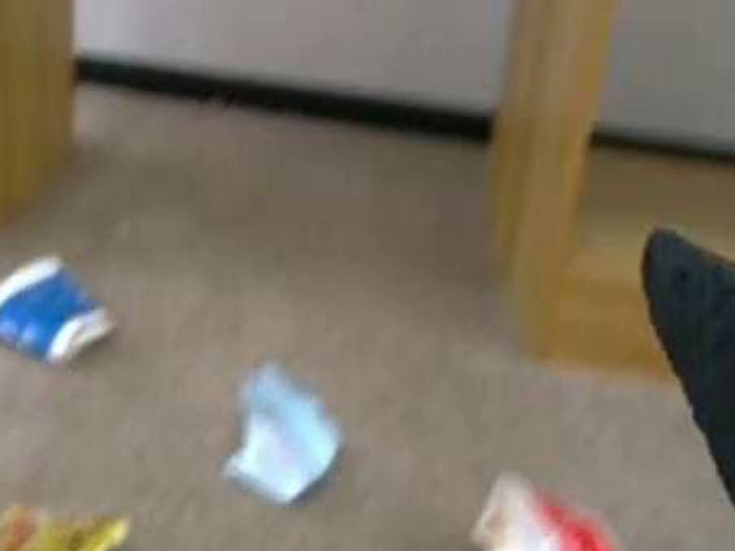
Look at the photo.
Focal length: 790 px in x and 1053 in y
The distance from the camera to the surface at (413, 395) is 80.4 cm.
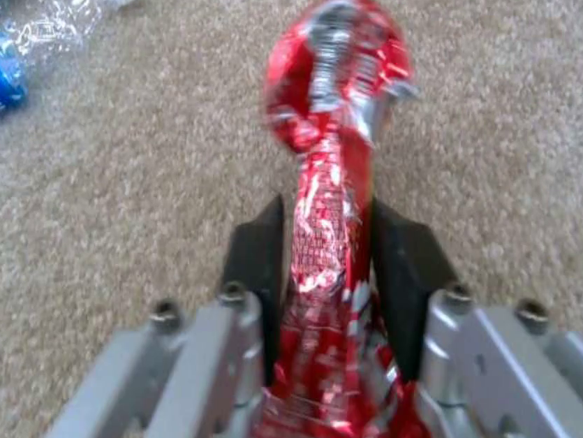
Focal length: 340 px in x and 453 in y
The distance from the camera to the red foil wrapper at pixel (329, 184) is 10.8 cm.
